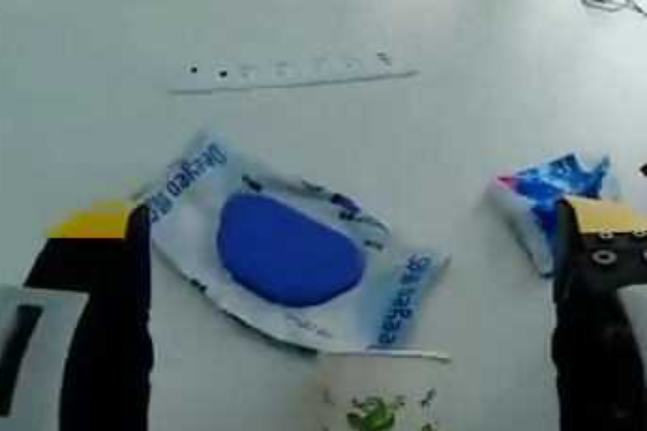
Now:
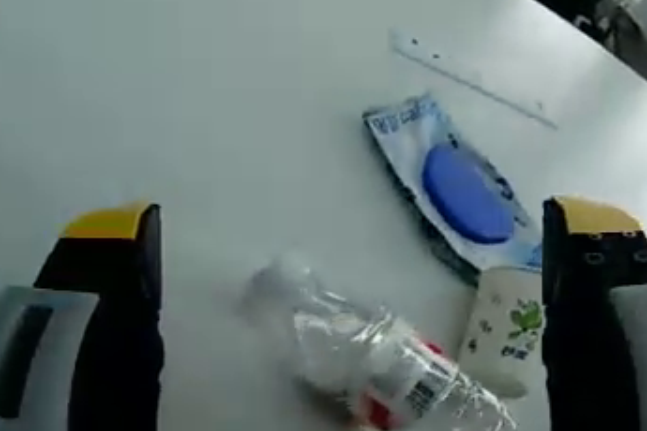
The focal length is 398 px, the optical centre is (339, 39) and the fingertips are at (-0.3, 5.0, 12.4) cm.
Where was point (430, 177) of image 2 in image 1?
[228, 246]
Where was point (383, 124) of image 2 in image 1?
[150, 209]
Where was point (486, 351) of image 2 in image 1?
out of view
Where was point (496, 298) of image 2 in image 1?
[328, 399]
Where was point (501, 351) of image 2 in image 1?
out of view
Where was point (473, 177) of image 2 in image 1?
[290, 216]
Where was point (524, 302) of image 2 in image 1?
[361, 401]
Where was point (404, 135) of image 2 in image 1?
[181, 210]
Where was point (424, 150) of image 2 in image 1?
[215, 214]
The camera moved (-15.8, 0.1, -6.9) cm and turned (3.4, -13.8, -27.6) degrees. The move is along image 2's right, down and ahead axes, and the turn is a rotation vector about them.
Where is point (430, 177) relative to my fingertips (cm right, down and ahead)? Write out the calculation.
Match in image 1: (228, 246)
Lens distortion: too large to triangulate
Depth by eye: about 31.2 cm
Right of the camera: about 7.6 cm
Down from the camera: about 11.5 cm
Offset = (right, down, depth) - fingertips = (7.6, 11.5, 31.2) - (-0.3, 5.0, 12.4) = (7.9, 6.5, 18.8) cm
If I closed now, would that point be between the fingertips? no
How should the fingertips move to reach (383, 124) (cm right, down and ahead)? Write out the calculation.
Match in image 1: (150, 209)
Lens distortion: too large to triangulate
Depth by eye: about 33.4 cm
Right of the camera: about 3.8 cm
Down from the camera: about 7.3 cm
Offset = (right, down, depth) - fingertips = (3.8, 7.3, 33.4) - (-0.3, 5.0, 12.4) = (4.1, 2.3, 21.0) cm
If I closed now, would that point be between the fingertips? no
